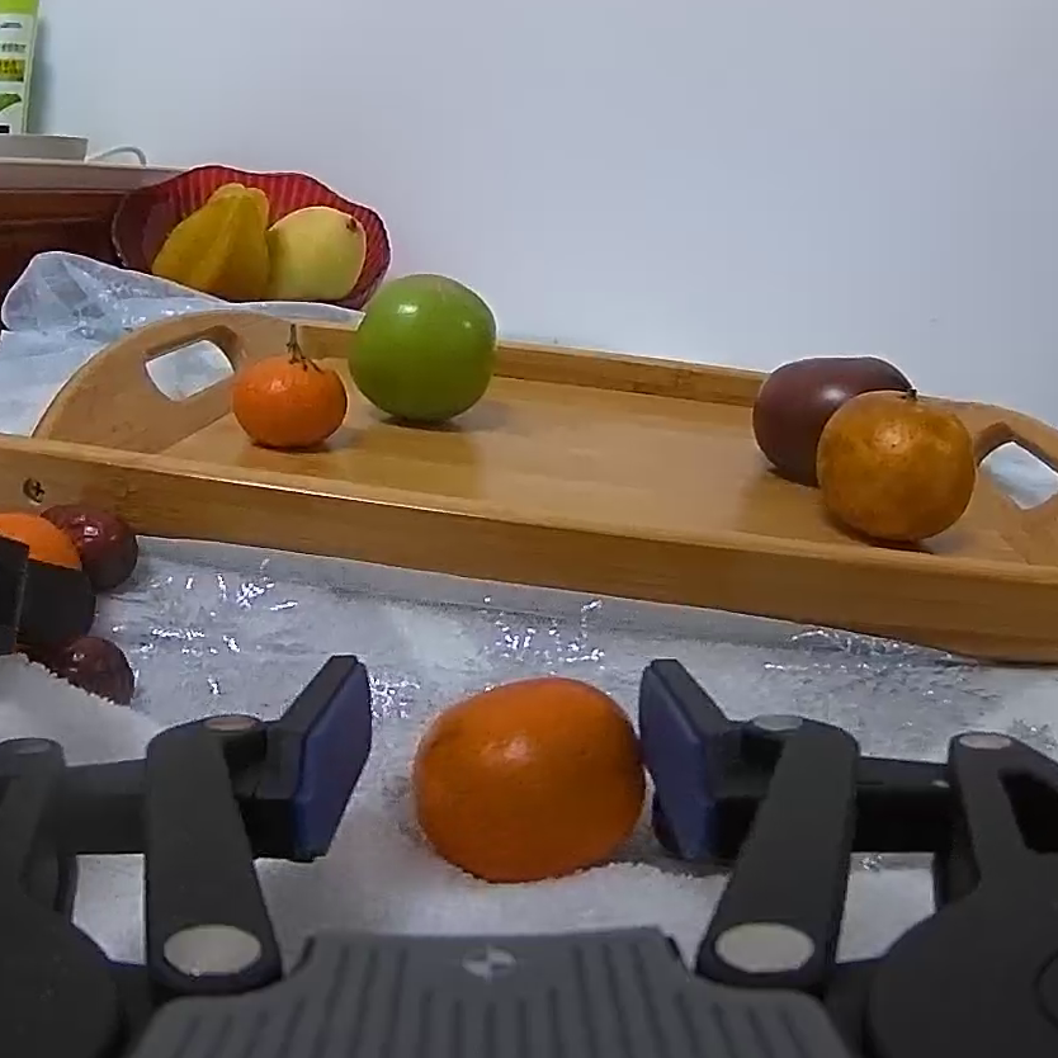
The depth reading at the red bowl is 69.4 centimeters.
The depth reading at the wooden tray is 33.7 centimeters.
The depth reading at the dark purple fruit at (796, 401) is 33.9 centimeters.
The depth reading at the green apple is 35.5 centimeters.
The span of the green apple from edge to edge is 5.5 centimeters.
